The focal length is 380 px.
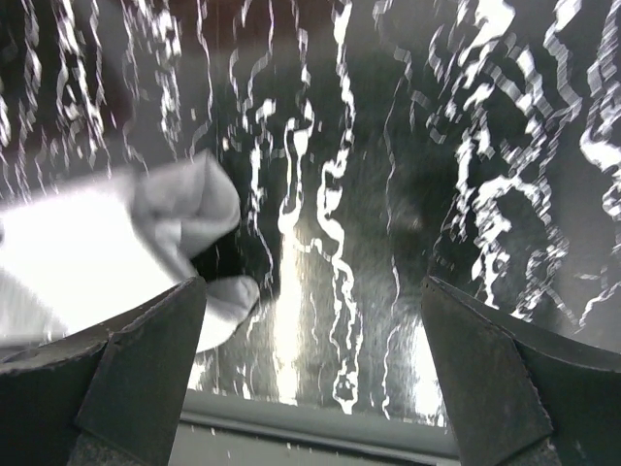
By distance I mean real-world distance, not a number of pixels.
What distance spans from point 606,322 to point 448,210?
14.8 cm

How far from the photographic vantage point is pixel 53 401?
6.4cm

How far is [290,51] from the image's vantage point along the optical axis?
14.00 inches

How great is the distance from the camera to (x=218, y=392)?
0.40 meters

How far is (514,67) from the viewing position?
0.30 metres

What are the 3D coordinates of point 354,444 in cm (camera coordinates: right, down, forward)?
(3.9, 19.8, 36.2)

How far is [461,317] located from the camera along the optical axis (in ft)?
0.35

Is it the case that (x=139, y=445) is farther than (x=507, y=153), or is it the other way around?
(x=507, y=153)

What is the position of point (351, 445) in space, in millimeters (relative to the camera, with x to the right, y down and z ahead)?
(36, 199, 362)

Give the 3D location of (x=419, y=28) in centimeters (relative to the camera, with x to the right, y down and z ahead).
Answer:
(9.0, -17.8, 32.2)

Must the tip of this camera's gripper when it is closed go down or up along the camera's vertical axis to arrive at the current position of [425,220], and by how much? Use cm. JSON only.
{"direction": "up", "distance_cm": 3.3}

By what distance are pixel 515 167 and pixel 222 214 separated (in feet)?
0.87

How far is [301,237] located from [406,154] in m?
0.12

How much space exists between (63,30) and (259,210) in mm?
321

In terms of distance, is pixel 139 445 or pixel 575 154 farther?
pixel 575 154

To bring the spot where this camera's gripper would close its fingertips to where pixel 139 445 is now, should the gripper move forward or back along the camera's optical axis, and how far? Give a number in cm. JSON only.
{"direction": "back", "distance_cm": 5.4}

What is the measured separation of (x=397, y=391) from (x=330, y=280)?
0.12 meters

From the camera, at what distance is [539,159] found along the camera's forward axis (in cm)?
30.1

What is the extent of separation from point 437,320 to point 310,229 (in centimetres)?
23.5

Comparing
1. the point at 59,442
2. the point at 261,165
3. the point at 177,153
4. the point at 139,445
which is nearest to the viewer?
the point at 59,442

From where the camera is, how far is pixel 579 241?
295mm

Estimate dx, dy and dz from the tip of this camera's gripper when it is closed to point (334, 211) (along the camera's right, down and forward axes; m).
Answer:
(0.020, -0.043, 0.202)

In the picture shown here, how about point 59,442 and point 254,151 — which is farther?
point 254,151

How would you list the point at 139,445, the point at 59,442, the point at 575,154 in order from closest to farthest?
the point at 59,442, the point at 139,445, the point at 575,154

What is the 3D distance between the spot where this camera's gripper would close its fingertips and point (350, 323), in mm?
214

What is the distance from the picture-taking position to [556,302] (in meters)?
0.30

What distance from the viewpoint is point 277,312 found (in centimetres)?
37.2
